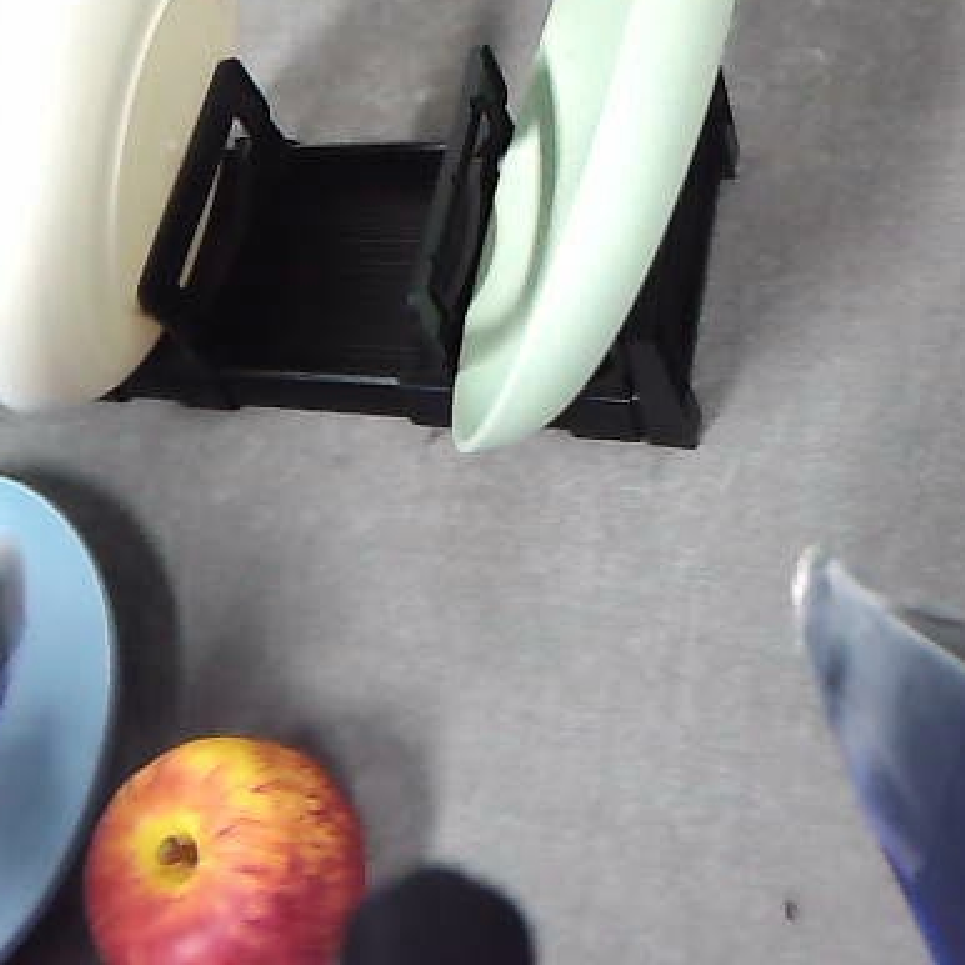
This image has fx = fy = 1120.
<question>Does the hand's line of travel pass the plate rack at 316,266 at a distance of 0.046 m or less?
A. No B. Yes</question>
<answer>A</answer>
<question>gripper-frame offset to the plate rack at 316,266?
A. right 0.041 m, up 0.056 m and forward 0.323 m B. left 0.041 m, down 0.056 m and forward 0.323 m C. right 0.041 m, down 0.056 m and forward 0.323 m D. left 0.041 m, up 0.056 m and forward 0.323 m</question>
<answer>B</answer>
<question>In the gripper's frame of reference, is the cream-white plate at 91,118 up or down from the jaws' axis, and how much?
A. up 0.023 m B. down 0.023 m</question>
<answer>A</answer>
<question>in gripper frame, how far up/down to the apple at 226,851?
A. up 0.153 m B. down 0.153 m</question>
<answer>B</answer>
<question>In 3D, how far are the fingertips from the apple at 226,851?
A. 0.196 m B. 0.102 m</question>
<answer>A</answer>
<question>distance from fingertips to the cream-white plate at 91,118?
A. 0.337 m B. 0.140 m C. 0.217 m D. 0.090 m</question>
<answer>C</answer>
